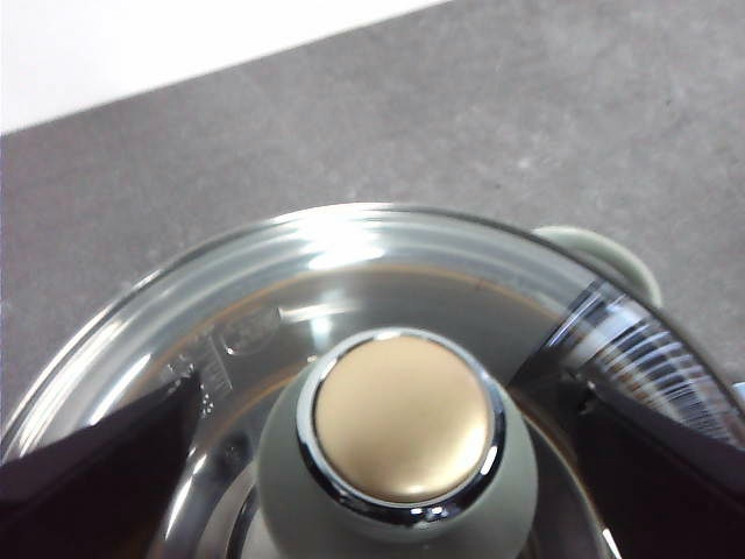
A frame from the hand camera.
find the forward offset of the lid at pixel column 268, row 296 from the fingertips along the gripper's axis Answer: 8.4 centimetres
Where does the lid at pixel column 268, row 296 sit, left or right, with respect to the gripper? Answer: left
